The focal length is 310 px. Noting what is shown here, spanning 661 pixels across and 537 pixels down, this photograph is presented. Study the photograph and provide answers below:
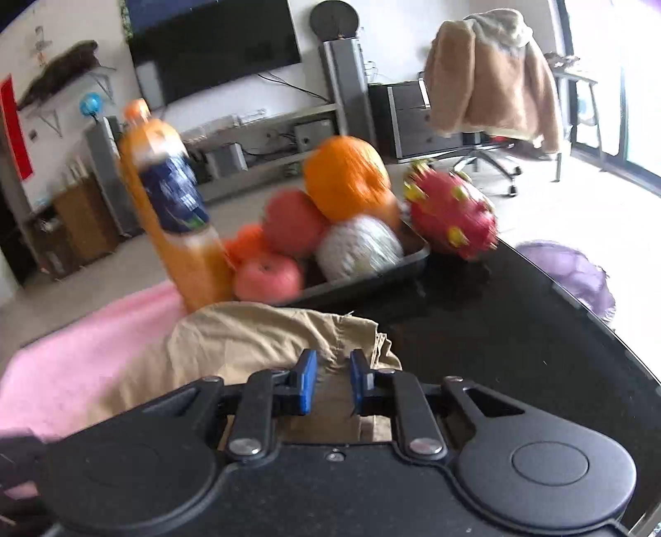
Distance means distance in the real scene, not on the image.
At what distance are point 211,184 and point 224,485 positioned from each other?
7.272ft

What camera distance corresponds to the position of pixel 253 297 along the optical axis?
317 mm

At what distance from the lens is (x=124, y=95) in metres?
1.516

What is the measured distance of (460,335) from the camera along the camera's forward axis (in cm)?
27.6

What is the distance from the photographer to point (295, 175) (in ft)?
7.058

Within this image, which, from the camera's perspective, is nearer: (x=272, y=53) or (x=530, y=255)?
(x=530, y=255)

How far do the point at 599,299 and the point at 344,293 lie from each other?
0.473 meters

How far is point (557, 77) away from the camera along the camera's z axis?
1.027 m

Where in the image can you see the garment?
[256, 338]

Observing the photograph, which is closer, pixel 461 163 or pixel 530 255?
pixel 530 255

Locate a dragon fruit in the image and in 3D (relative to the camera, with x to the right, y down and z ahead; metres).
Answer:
(452, 215), at (0.130, -0.080, 0.323)

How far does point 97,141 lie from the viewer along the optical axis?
1494 millimetres

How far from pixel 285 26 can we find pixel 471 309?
2250 millimetres

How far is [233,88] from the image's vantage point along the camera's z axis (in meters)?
1.755

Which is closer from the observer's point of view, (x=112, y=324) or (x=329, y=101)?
(x=112, y=324)

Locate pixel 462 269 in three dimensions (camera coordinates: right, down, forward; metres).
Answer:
(0.153, -0.021, 0.356)

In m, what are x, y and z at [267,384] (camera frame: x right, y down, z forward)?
(-0.021, 0.029, 0.086)

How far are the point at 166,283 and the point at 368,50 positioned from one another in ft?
7.221

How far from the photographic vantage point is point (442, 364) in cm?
25.5
